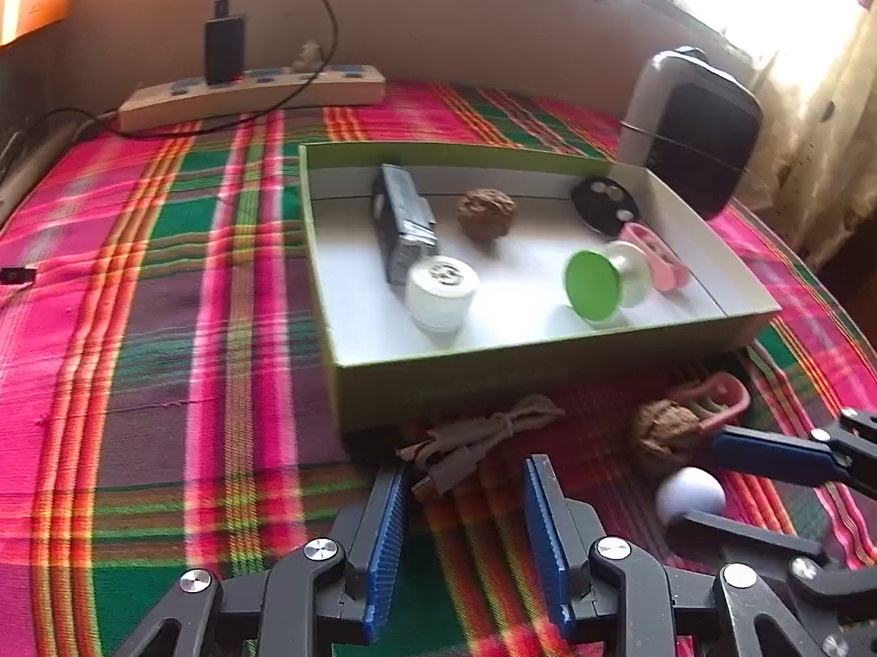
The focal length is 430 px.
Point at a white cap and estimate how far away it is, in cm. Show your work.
Location: (443, 284)
Edge pixels: (407, 279), (469, 305)
Apparent size = √((469 − 407)² + (305 − 279)²) = 67 px
Physical size ≈ 2.5 cm
Depth = focal length × physical size ÷ apparent size = 430 × 2.5 ÷ 67 = 16.0 cm
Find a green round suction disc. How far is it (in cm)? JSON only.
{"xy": [593, 284], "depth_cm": 18.4}
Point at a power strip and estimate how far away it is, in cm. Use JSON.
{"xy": [344, 84], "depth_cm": 31.5}
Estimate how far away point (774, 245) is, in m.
0.370
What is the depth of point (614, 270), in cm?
17.5
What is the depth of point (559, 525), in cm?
8.4
